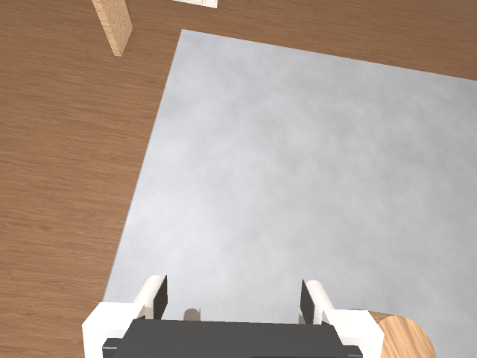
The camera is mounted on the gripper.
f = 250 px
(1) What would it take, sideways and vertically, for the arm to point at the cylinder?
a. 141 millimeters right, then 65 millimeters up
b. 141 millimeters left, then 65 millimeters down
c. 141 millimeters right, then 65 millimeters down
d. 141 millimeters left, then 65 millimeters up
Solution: c
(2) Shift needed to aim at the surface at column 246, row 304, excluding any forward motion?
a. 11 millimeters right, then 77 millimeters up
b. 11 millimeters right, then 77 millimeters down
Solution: b
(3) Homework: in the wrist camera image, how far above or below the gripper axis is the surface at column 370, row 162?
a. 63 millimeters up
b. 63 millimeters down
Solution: a
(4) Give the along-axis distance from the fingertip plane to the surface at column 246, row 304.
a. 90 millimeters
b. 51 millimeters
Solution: a
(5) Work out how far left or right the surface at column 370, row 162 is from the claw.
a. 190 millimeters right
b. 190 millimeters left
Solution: a
